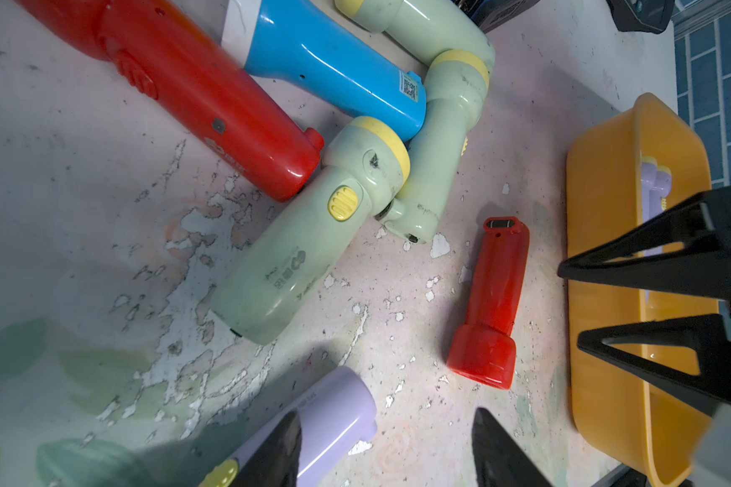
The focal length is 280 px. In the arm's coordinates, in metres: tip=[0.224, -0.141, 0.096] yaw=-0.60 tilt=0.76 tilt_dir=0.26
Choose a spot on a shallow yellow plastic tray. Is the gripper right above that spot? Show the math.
Shallow yellow plastic tray: at (632, 421)
Where the gripper would land: (309, 354)
Error right in the picture ≈ 0.264 m
Error up in the picture ≈ -0.074 m
Picture right, in the arm's axes = (cos(yaw), sin(yaw)) = (cos(-0.60), sin(-0.60)) = (0.825, -0.565)
Picture up, in the arm's axes = (-sin(yaw), cos(yaw)) = (0.565, 0.825)
Move = error right * picture right + error up * picture up = 0.264 * (0.825, -0.565) + (-0.074) * (0.565, 0.825) = (0.176, -0.210) m
Goal = tip + move = (0.224, -0.141) + (0.176, -0.210) = (0.400, -0.351) m
Distance to move = sqrt(0.176^2 + (-0.210)^2) = 0.274 m
Lined up (within 0.02 m)? 0.274 >= 0.02, so no
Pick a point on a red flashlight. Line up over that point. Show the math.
Red flashlight: at (484, 346)
Where the gripper would land: (309, 354)
Error right in the picture ≈ 0.106 m
Error up in the picture ≈ -0.001 m
Picture right, in the arm's axes = (cos(yaw), sin(yaw)) = (cos(-0.60), sin(-0.60)) = (0.825, -0.565)
Picture up, in the arm's axes = (-sin(yaw), cos(yaw)) = (0.565, 0.825)
Move = error right * picture right + error up * picture up = 0.106 * (0.825, -0.565) + (-0.001) * (0.565, 0.825) = (0.087, -0.061) m
Goal = tip + move = (0.224, -0.141) + (0.087, -0.061) = (0.311, -0.202) m
Distance to move = sqrt(0.087^2 + (-0.061)^2) = 0.106 m
Lined up before the move (within 0.02 m)? 0.106 >= 0.02, so no
